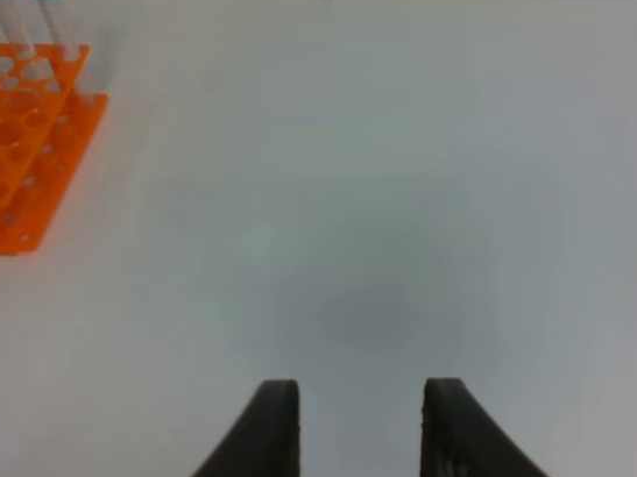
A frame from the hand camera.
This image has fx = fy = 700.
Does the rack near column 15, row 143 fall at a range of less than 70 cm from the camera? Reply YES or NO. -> YES
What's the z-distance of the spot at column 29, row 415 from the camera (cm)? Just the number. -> 37.4
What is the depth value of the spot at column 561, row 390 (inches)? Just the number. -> 14.6
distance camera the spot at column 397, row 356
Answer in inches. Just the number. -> 15.3
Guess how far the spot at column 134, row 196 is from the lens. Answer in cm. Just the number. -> 47.8
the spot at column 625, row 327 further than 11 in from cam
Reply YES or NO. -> YES
